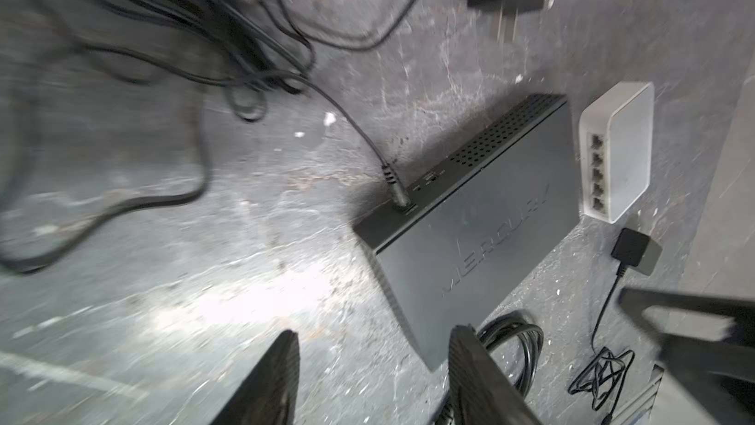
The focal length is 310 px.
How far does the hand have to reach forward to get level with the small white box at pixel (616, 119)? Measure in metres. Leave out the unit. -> 0.172
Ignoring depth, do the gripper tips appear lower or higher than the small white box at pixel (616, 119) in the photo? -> lower
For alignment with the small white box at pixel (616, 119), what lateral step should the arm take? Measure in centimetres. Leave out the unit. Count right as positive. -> 19.4
